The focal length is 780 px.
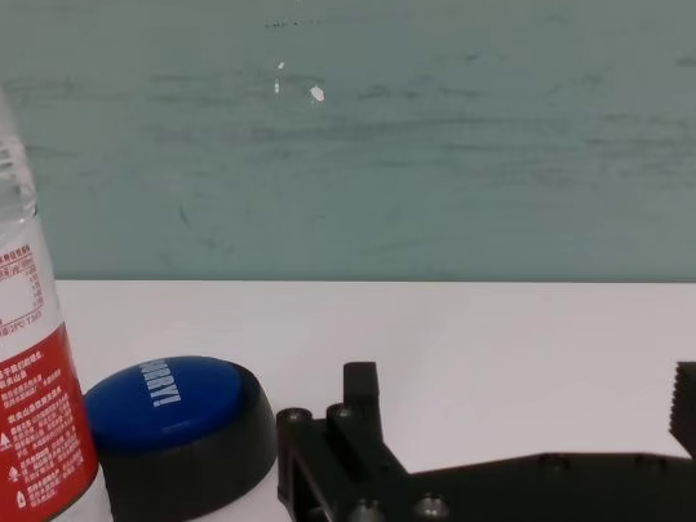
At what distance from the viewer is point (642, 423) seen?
0.330m

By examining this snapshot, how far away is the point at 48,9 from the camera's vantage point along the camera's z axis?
50.9 cm

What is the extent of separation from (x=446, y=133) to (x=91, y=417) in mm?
269

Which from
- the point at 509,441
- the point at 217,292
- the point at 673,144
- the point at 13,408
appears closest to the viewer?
the point at 13,408

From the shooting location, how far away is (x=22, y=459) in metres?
0.224

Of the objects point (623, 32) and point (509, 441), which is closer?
point (509, 441)

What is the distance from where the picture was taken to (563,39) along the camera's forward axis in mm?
436

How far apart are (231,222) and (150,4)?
5.76 inches

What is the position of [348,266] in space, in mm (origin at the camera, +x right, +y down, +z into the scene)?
(0, 4, 517)

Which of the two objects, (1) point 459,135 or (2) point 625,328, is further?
(1) point 459,135

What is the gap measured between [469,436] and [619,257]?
19.5cm

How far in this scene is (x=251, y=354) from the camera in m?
0.425

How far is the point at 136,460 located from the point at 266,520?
0.052 m

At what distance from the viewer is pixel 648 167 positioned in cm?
44.9

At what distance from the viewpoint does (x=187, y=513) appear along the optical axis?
28.8 centimetres

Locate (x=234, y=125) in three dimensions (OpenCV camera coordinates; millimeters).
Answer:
(-73, -87, 503)

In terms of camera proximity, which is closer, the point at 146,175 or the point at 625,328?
the point at 625,328

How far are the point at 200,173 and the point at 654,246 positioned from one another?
0.288 meters

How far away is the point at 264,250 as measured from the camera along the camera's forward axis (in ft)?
1.734

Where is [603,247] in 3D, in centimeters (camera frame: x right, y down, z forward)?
(15.3, -0.8, 47.2)

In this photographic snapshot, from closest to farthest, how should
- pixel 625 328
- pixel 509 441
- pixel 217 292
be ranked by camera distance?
pixel 509 441 → pixel 625 328 → pixel 217 292

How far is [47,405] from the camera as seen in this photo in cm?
23.1

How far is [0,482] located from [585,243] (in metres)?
0.357
